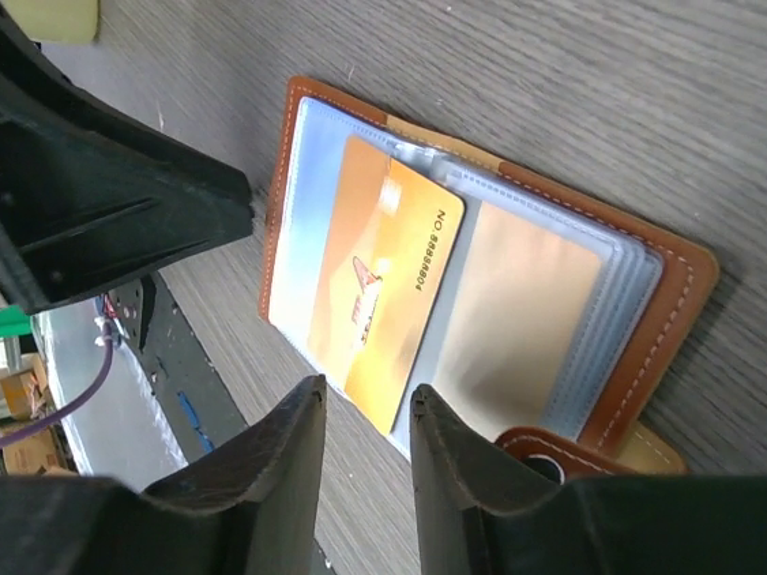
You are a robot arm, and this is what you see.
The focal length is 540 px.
Based on the image, should the gripper go left or right to approach the card holder seen at x=611, y=432? right
For the tan credit card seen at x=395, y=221 to end up at the card holder seen at x=611, y=432, does it shift right or left? right
